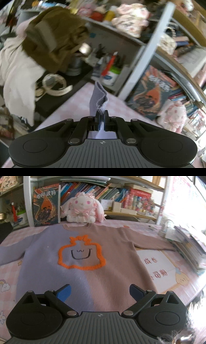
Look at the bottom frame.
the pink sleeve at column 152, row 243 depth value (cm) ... 39.7
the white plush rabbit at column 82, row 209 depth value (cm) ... 43.4
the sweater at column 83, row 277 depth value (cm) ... 21.3
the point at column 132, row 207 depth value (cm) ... 60.1
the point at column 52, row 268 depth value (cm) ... 22.6
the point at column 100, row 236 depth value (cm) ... 37.8
